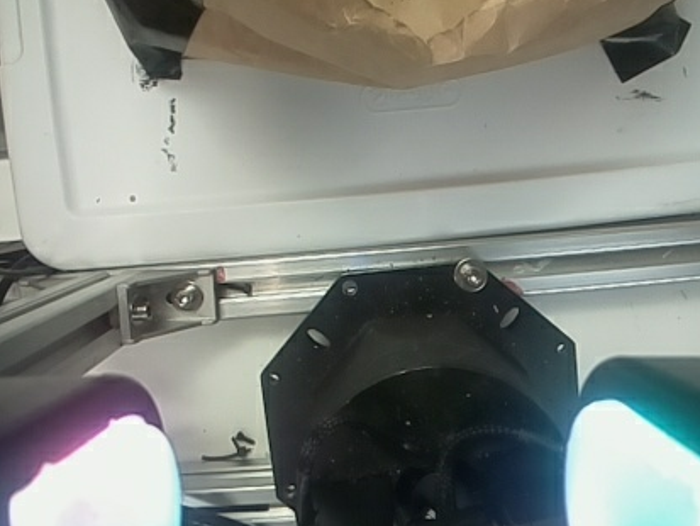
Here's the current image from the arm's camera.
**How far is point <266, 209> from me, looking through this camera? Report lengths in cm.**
Point <266, 209> sits about 28.2 centimeters away.

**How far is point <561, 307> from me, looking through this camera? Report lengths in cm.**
Point <561, 307> sits about 29.8 centimeters away.

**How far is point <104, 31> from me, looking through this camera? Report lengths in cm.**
Point <104, 31> sits about 27.6 centimeters away.

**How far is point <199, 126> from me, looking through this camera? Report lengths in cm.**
Point <199, 126> sits about 27.9 centimeters away.

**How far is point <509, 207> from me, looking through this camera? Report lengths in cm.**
Point <509, 207> sits about 27.9 centimeters away.

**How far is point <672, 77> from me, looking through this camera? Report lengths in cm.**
Point <672, 77> sits about 26.9 centimeters away.

